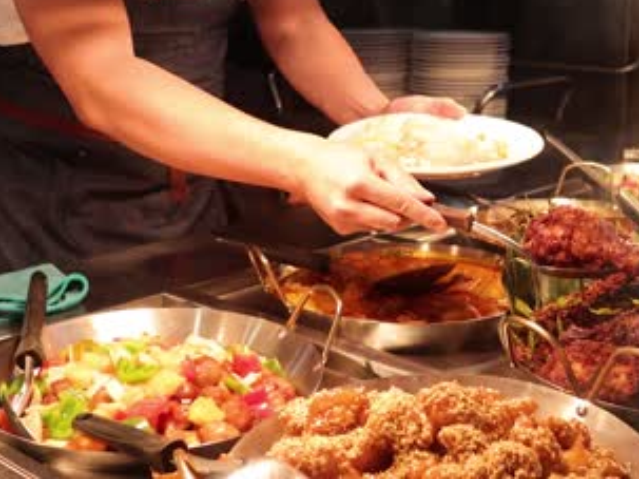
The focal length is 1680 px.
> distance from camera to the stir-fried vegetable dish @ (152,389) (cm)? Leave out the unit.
166
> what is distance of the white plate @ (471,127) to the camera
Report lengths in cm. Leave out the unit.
220
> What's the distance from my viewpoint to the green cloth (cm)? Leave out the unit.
188
